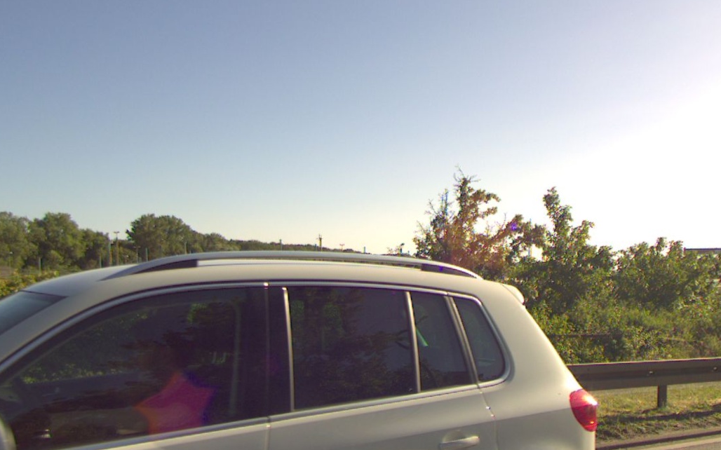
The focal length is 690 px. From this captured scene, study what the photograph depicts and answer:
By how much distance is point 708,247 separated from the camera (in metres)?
18.6

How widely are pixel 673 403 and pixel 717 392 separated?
25.1 ft

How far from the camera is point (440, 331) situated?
291cm

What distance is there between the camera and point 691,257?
18.3 meters

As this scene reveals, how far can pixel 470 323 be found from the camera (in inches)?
111

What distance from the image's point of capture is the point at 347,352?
9.38 feet

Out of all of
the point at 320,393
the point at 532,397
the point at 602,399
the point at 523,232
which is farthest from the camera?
the point at 523,232

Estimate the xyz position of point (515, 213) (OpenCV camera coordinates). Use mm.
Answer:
(3522, -236, 15779)

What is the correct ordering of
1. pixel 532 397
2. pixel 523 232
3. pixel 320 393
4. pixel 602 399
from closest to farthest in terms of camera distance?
pixel 320 393 → pixel 532 397 → pixel 602 399 → pixel 523 232

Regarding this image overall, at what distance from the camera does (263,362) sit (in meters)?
2.36

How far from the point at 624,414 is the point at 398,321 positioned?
46.0 inches

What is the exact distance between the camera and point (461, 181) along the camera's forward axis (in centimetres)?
1697

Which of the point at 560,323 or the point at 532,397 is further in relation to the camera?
the point at 560,323

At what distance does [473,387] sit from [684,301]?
16.8m

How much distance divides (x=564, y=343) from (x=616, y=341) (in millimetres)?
404

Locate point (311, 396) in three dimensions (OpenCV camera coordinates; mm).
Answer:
(-192, 655, 2699)

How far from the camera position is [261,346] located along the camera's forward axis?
244cm

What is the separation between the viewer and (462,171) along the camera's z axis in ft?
56.0

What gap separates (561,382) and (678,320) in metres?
15.6

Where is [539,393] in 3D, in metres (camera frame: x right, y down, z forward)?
(0.77, 0.69, 2.90)

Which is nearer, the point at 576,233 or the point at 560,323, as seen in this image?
the point at 560,323

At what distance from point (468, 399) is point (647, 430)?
0.99 meters

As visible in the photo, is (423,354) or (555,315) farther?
(555,315)
